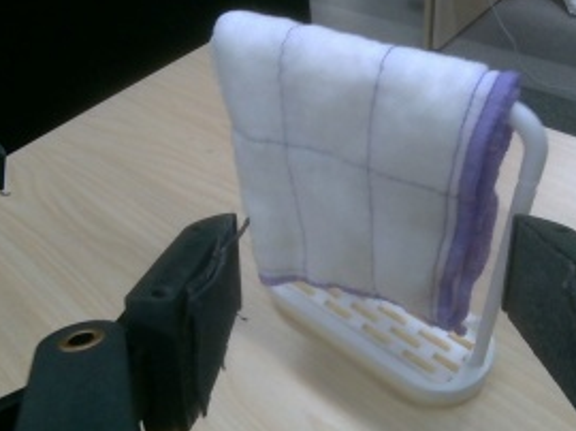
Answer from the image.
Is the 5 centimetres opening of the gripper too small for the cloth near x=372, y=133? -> yes
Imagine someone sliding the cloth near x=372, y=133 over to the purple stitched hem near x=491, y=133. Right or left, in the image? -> right
